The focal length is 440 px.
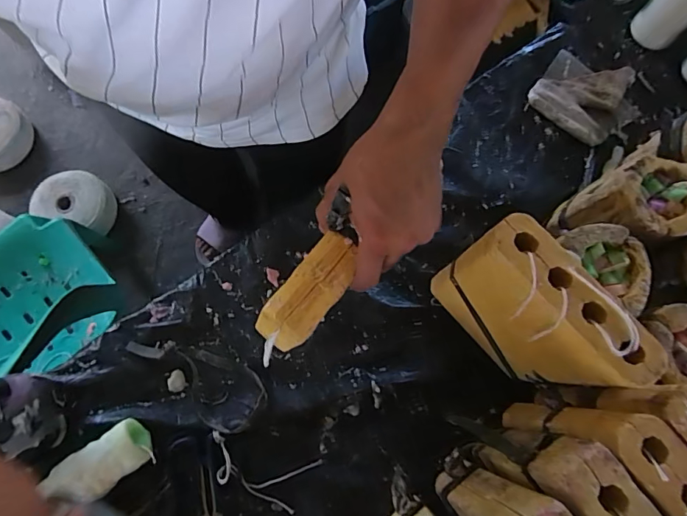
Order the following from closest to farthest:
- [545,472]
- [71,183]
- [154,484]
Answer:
[545,472] < [154,484] < [71,183]

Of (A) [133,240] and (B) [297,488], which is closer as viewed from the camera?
(B) [297,488]

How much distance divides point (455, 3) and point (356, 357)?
0.368 meters

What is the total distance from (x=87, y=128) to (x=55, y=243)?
23.46 inches

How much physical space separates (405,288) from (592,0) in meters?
0.513

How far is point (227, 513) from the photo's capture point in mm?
474

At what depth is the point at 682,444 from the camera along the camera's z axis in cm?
33.3

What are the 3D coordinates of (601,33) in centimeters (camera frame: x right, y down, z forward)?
(37.1, -32.2, 65.2)

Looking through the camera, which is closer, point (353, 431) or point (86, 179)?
point (353, 431)

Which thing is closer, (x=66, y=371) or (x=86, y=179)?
(x=66, y=371)

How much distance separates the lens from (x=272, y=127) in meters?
0.522

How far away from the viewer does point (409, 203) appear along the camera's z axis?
334 mm

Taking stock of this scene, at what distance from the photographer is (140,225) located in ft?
4.148

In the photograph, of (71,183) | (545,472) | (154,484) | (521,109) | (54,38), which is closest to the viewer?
(54,38)

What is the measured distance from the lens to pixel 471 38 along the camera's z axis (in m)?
0.327

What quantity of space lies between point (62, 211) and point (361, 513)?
1.131 metres

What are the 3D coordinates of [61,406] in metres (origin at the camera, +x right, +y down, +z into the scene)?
(-0.307, 0.161, 0.468)

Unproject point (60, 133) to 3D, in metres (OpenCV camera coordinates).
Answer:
(-0.858, -0.377, 1.304)

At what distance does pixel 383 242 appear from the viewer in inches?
13.07

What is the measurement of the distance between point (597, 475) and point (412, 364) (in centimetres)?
23.1

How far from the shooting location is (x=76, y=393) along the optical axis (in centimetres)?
49.1

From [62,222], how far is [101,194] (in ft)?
1.131

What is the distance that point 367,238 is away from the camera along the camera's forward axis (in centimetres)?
33.5
